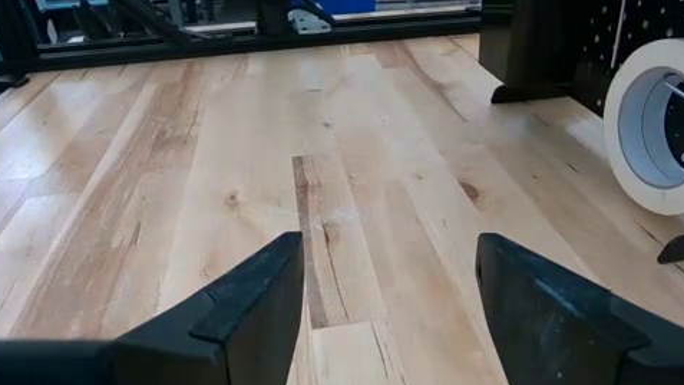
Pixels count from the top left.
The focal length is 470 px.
[request] From this vantage point, how far off is the spot at pixel (x=40, y=200)?
a. 0.640 m
b. 0.229 m
c. 0.382 m
d. 1.071 m
[reply] c
[request] From this vantage point, how far off is the spot at pixel (x=75, y=273)?
a. 0.854 m
b. 0.309 m
c. 0.609 m
d. 0.434 m
[reply] b
[request] From this vantage point, how far off is the spot at pixel (x=214, y=256)?
a. 0.853 m
b. 0.317 m
c. 0.520 m
d. 1.397 m
[reply] b
[request] From this vantage point, how far off is the spot at pixel (x=258, y=32)?
a. 0.693 m
b. 0.319 m
[reply] a
[request] From this vantage point, how far off is the spot at pixel (x=258, y=230)?
a. 0.337 m
b. 0.520 m
[reply] a
[request] From this vantage point, how far off is the spot at pixel (x=146, y=84)?
a. 0.596 m
b. 0.395 m
[reply] a
[request] How far from the camera would you say the spot at pixel (x=630, y=197) is?
a. 0.234 m
b. 0.348 m
[reply] b
[request] Can you estimate how far the spot at pixel (x=258, y=230) is from the spot at pixel (x=214, y=256)?
a. 0.103 m
b. 0.062 m
c. 0.037 m
[reply] c
